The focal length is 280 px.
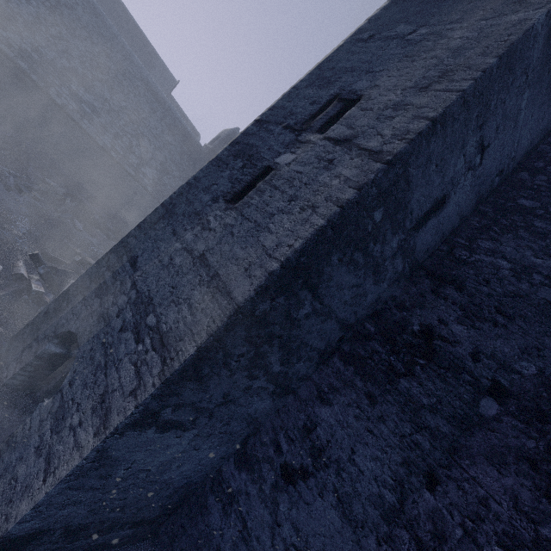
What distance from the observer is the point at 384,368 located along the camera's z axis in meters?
4.23

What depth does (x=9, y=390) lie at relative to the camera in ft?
14.3

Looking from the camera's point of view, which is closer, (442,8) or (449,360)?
(449,360)

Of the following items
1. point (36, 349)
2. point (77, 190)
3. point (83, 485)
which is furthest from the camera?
point (77, 190)

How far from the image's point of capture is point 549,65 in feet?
12.7

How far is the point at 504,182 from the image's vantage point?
197 inches

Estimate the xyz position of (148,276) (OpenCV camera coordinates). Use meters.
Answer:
(-1.87, 0.02, 4.05)

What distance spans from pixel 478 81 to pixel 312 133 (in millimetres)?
2017

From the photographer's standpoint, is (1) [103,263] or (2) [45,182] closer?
(1) [103,263]

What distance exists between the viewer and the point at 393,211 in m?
3.57

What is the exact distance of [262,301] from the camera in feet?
10.1

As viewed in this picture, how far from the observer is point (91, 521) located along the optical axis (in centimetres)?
338

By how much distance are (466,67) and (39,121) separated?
21028mm

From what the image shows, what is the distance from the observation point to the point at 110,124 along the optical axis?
18391mm

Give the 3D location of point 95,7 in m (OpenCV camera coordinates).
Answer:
(-12.28, -18.25, 18.75)

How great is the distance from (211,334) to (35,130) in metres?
20.5

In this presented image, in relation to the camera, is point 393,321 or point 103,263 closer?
point 393,321

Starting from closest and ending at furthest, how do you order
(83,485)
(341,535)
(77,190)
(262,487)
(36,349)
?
(83,485), (341,535), (262,487), (36,349), (77,190)

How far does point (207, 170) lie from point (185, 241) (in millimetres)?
1716

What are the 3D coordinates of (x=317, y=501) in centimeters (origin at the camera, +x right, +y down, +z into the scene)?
(56, 306, 372)

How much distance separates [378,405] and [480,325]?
6.13ft

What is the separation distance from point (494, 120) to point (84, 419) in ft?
21.0

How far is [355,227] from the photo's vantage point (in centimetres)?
330
